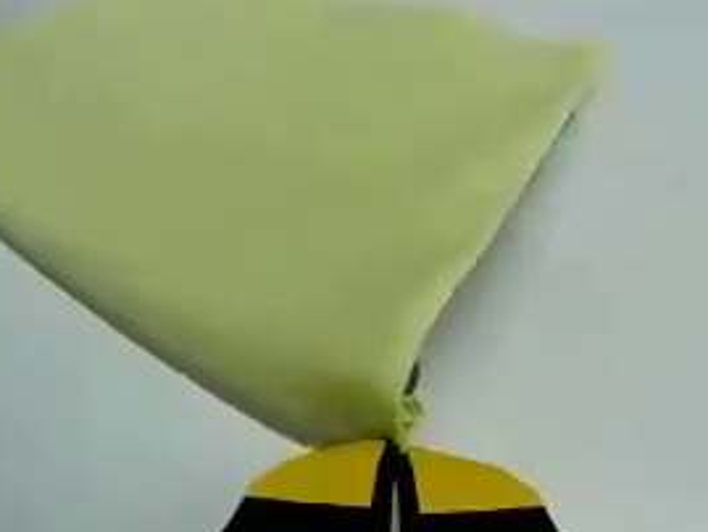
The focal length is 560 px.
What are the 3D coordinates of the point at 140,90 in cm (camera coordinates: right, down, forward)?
(-10.7, -8.4, 25.2)

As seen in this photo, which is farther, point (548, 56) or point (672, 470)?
point (548, 56)

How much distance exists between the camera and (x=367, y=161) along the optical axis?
7.84 inches

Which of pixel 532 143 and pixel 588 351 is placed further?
pixel 532 143

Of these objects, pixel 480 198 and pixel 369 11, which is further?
pixel 369 11

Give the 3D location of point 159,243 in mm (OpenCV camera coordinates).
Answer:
(-67, -6, 183)

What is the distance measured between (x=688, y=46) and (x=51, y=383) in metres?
0.330

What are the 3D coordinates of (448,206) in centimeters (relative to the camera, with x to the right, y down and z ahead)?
(3.1, -1.9, 17.7)

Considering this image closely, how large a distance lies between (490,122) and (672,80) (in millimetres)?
108

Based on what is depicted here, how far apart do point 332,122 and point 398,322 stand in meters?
0.102

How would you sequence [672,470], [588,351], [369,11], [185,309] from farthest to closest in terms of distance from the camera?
[369,11]
[185,309]
[588,351]
[672,470]

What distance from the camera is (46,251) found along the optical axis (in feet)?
0.619

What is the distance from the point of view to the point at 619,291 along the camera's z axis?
6.12 inches

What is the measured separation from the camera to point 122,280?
0.572ft

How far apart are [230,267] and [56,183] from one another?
0.102 metres

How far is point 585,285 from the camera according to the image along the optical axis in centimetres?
15.8

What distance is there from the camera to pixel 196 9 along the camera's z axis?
31.5 cm

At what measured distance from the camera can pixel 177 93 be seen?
246 mm

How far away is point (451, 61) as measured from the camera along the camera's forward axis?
238 millimetres

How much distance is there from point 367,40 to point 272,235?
5.26 inches

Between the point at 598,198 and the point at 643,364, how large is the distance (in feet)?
0.220

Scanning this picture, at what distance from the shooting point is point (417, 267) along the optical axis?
163mm

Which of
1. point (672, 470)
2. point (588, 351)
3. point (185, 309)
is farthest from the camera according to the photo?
point (185, 309)
